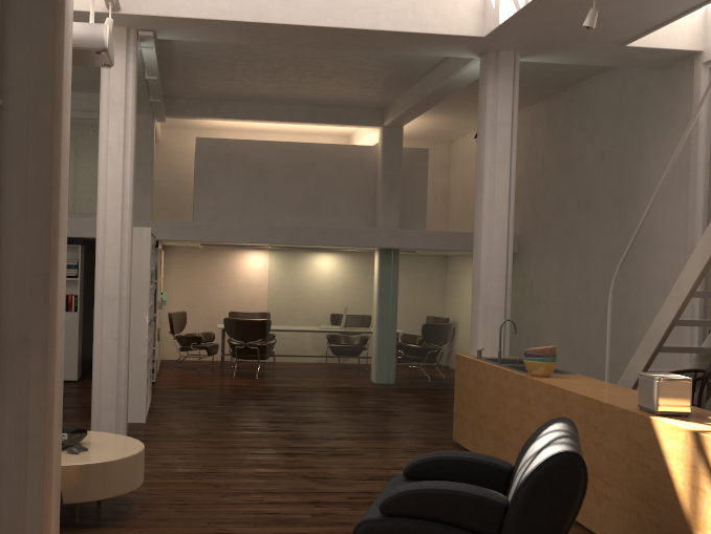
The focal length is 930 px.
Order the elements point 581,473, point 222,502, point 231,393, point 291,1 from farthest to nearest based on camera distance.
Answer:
point 231,393
point 291,1
point 222,502
point 581,473

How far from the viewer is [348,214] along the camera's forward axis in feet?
60.8

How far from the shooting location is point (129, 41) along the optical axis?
11024 mm

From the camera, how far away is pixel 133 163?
11114 millimetres

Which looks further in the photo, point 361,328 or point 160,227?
point 361,328

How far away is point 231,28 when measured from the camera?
10.9m

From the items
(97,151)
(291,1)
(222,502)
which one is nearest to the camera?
(222,502)

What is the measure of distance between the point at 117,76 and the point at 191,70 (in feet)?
13.4

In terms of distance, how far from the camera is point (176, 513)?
8.13m

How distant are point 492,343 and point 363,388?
5.94 m

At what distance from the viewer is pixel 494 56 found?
1184 cm

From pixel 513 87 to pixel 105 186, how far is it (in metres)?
5.20

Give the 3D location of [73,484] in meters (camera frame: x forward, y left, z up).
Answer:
(7.35, 2.27, -1.75)

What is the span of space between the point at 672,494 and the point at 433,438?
5.82 metres

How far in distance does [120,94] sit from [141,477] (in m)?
4.95

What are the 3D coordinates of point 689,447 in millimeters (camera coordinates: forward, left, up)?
(6623, -2329, -1263)

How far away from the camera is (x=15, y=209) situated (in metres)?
4.74

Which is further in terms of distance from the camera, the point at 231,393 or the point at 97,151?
the point at 97,151

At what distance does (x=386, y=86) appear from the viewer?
15.9 m

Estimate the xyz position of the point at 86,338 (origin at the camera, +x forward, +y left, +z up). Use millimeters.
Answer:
(18119, 5325, -1411)

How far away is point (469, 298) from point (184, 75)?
22.3 feet

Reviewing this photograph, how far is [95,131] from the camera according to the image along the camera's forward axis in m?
17.3
